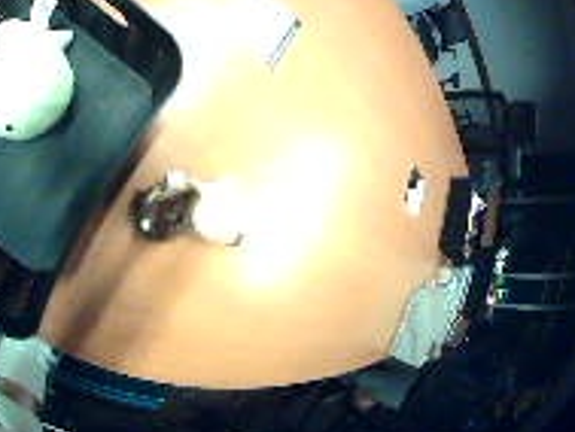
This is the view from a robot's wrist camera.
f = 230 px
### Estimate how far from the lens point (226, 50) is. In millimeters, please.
299 millimeters

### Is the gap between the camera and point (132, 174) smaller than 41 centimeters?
yes

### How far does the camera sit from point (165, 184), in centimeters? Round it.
25 centimeters

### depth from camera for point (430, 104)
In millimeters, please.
892 millimeters

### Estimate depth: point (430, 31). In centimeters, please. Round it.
173 centimeters

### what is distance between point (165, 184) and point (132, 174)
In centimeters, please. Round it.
7 centimeters

